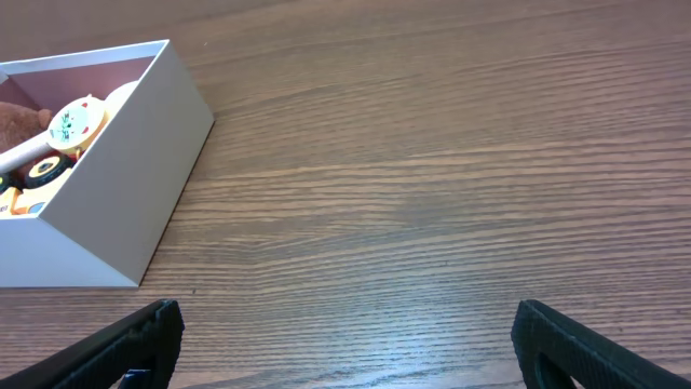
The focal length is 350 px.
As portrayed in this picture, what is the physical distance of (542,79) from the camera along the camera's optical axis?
33.1cm

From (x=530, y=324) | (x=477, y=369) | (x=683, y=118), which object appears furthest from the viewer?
(x=683, y=118)

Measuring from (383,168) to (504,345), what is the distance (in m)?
0.155

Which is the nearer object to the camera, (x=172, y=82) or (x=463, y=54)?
(x=172, y=82)

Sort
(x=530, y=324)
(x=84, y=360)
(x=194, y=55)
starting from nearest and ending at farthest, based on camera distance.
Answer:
(x=84, y=360), (x=530, y=324), (x=194, y=55)

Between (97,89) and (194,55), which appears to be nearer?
(97,89)

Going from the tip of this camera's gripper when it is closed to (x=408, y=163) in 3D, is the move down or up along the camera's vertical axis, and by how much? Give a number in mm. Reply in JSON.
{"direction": "up", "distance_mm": 59}

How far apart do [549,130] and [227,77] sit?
35.9 cm

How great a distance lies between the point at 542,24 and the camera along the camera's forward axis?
1.280 feet

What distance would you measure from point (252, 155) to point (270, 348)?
0.596ft

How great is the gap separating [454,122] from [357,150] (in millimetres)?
90

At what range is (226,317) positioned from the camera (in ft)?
0.763

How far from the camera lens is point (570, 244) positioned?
8.80 inches

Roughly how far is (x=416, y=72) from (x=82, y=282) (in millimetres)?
354

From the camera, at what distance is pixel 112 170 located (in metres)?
0.239

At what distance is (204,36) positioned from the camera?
52.4cm

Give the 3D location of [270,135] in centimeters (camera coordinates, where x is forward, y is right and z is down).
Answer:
(34.6, -7.1, -5.7)

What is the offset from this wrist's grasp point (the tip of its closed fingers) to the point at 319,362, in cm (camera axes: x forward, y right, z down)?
(11.0, -1.3, 6.5)

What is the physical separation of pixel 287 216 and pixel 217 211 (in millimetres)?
64

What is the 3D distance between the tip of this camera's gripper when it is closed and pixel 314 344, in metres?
0.131

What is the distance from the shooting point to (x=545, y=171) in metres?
0.263

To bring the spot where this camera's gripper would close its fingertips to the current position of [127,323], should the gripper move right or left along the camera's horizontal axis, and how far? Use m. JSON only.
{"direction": "left", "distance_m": 0.047}

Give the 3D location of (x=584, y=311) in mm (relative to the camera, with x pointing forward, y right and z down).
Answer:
(197, 138, 67)

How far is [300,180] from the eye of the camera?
11.82 inches

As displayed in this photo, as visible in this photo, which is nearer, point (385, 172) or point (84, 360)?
point (84, 360)

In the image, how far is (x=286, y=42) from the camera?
1.531ft

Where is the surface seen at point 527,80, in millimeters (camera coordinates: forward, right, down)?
(334, 178, -108)
